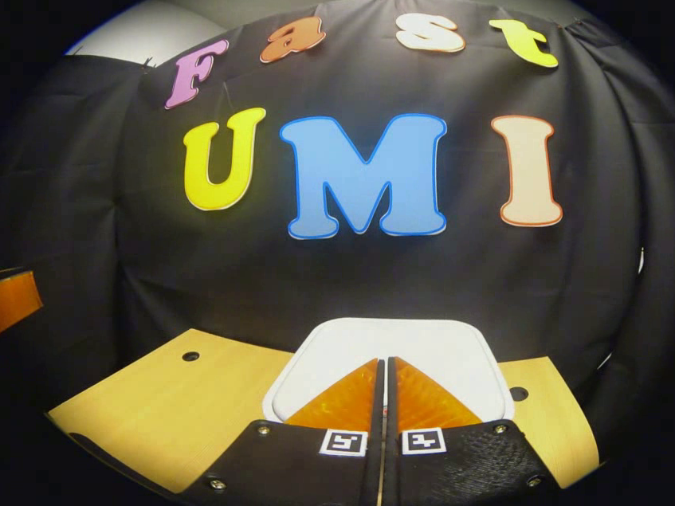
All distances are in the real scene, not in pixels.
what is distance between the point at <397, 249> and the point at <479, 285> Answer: 8.1 in
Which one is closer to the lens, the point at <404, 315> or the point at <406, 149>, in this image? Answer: the point at <406, 149>
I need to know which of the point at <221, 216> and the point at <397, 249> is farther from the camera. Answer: the point at <221, 216>
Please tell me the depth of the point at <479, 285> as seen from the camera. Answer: 19.2 in
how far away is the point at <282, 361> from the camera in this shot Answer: 22.9 in
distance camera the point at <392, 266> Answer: 20.5 in
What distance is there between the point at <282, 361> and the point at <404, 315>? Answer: 13.0 in
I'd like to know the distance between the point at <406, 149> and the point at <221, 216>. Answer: 18.3 in
